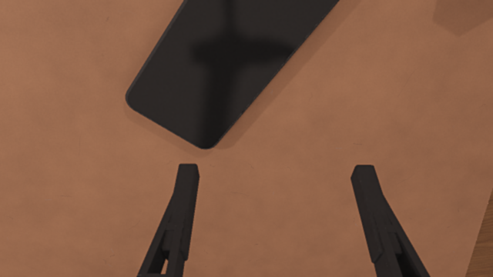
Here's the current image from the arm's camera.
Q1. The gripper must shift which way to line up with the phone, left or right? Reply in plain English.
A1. Left, no doubt.

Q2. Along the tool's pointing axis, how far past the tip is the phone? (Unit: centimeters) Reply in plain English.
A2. 8.6 centimetres along the approach axis.

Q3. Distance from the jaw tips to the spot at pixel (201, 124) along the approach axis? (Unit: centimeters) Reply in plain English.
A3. It's 7.3 centimetres.

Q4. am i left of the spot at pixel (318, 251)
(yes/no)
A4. Yes

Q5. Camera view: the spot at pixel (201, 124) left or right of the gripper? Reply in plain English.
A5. From what I can see, left.

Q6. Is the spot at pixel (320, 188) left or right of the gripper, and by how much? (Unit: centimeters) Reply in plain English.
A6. 4.9 centimetres to the right, approximately.

